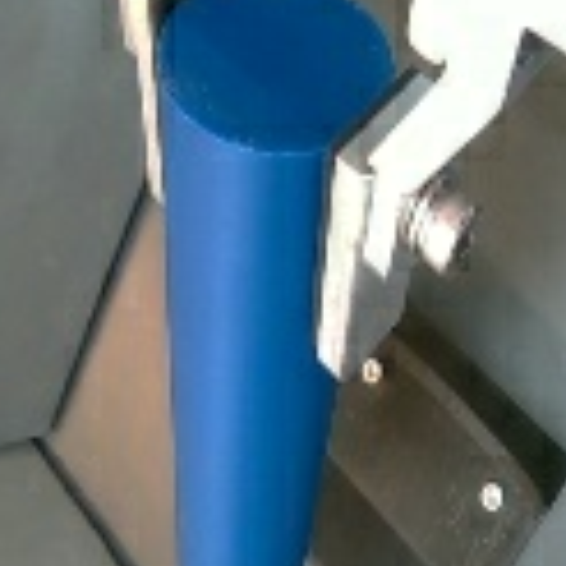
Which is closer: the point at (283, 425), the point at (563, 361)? the point at (283, 425)
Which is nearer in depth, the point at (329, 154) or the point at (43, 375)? the point at (329, 154)
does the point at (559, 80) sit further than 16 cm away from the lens yes
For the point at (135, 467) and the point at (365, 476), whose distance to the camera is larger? the point at (135, 467)
